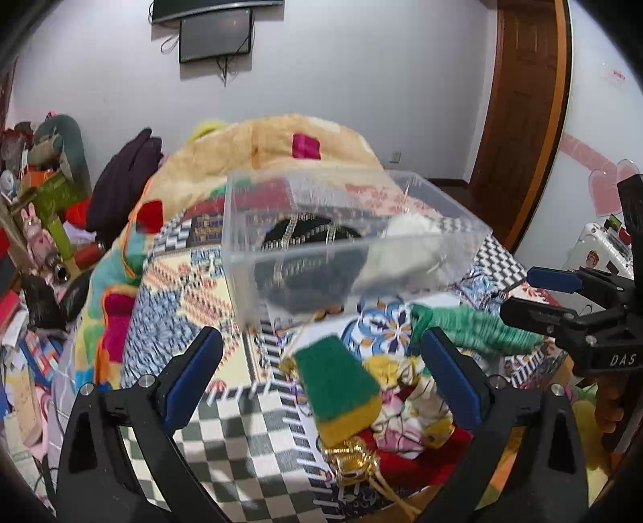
**Question:** Kindly provide the distance between the spot at pixel (476, 192) and the spot at pixel (510, 252). Answer in feet.
**Answer:** 3.5ft

**Question:** From this vantage point, how far off is the spot at pixel (510, 252)? Answer in feet.
**Answer:** 3.6ft

**Question:** What's the distance from my viewpoint to the spot at pixel (472, 274)? Answer in feet.
**Answer:** 0.9ft

**Question:** What depth does the camera see the spot at pixel (410, 103) at? Answer in feet.
**Answer:** 4.7ft

**Question:** Give me the range from the camera to the spot at pixel (457, 104). Answer in feet.
**Answer:** 4.9ft

